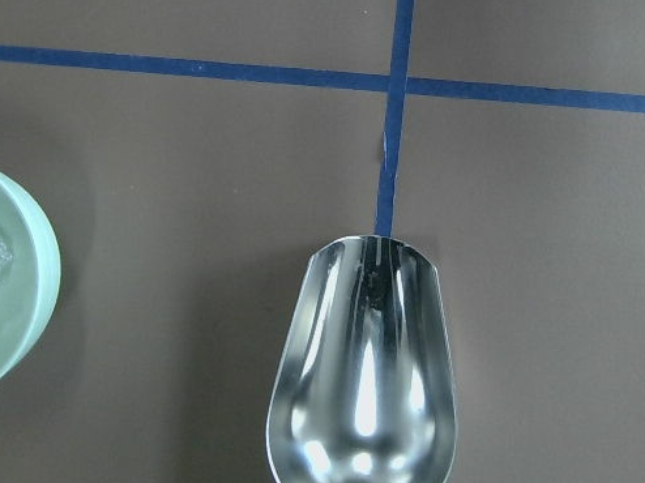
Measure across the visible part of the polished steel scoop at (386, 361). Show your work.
Actual size ≈ 9.2 cm
Edge pixels: (281, 361), (449, 361)
Size in the image = 449 − 281 = 168 px
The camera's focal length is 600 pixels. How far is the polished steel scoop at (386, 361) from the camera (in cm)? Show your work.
Distance = focal length × actual size ÷ size in the image = 600 × 9.2 ÷ 168 = 32.9 cm
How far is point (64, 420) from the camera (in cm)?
36.2
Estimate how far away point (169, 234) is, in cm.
36.2
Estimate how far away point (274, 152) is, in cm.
35.9
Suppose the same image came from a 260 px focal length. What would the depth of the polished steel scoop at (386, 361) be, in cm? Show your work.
Distance = focal length × actual size ÷ size in the image = 260 × 9.2 ÷ 168 = 14.2 cm
